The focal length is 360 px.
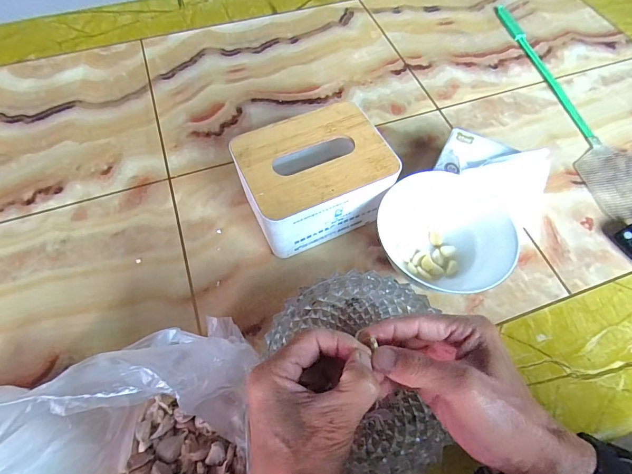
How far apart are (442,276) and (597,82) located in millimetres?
479

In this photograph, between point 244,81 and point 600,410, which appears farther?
point 244,81

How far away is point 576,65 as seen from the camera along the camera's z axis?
0.601 m

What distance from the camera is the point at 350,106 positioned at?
0.416m

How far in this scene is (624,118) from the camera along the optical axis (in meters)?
0.547

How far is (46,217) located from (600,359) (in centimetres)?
65.5

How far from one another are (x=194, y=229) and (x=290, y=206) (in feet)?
0.515

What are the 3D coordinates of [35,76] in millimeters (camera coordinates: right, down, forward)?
(-448, -255, 569)

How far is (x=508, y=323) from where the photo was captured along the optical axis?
392mm

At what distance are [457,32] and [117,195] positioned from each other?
62.7 centimetres

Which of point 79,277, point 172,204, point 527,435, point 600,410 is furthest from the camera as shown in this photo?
point 172,204

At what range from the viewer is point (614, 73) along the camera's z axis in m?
0.595

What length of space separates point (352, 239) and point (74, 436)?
0.310 m

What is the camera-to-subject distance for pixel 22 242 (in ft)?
1.402

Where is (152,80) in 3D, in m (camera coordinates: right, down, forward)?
(-0.262, -0.250, 0.570)

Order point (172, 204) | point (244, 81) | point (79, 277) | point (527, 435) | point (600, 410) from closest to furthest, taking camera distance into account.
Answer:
point (527, 435), point (600, 410), point (79, 277), point (172, 204), point (244, 81)

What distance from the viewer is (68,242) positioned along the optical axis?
0.428 meters

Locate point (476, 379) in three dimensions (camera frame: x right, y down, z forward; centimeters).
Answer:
(10.2, 9.1, 22.6)

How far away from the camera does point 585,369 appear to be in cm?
36.7

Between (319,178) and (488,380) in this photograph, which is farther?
(319,178)

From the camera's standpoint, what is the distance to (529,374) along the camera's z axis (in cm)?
36.6

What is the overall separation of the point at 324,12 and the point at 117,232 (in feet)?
1.755

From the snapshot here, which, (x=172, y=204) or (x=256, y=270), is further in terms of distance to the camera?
(x=172, y=204)
